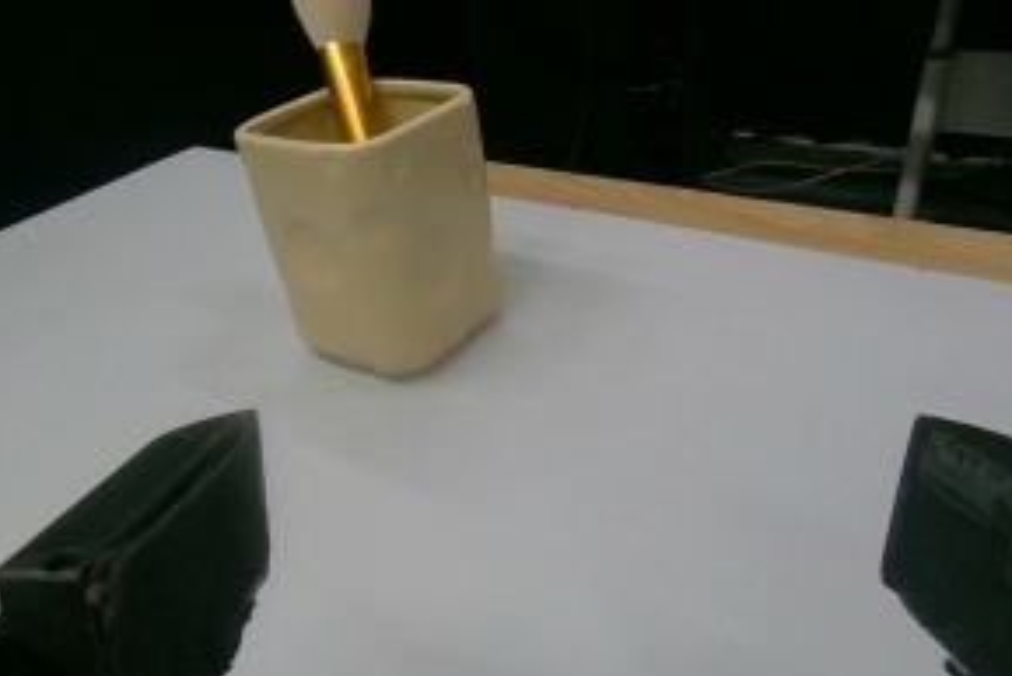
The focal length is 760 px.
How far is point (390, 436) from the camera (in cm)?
32.2
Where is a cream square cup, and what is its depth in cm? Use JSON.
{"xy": [372, 222], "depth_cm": 29.8}
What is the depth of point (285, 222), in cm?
32.1
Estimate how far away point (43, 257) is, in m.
0.53
